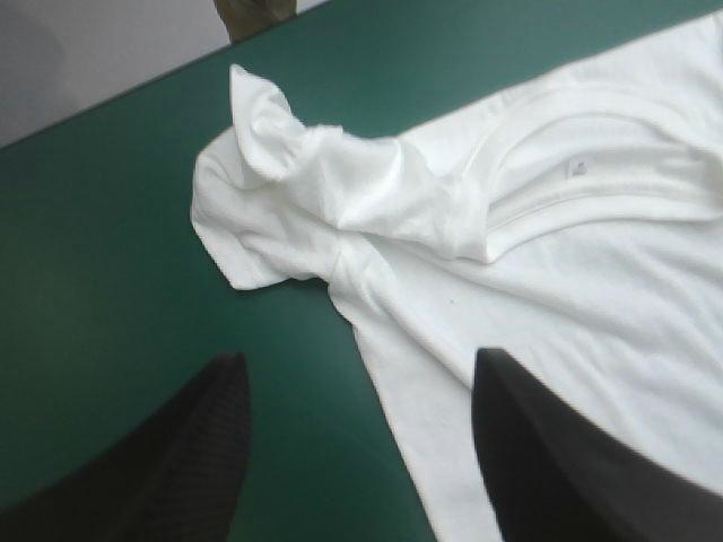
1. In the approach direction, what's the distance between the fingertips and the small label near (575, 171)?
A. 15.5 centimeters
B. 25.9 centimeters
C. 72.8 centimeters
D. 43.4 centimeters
B. 25.9 centimeters
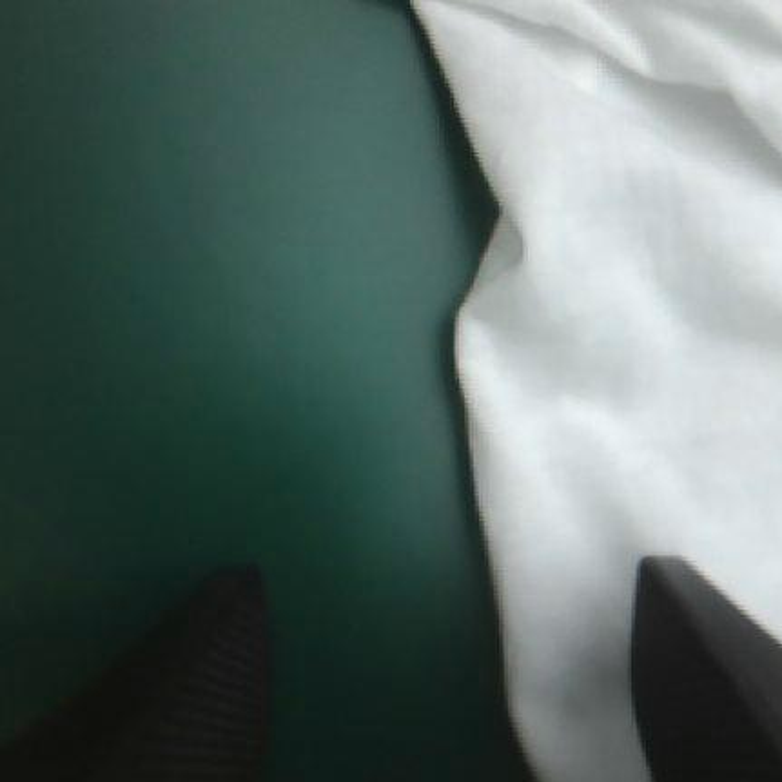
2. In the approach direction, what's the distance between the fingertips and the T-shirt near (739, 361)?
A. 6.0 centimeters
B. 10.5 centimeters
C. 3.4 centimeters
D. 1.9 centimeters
C. 3.4 centimeters
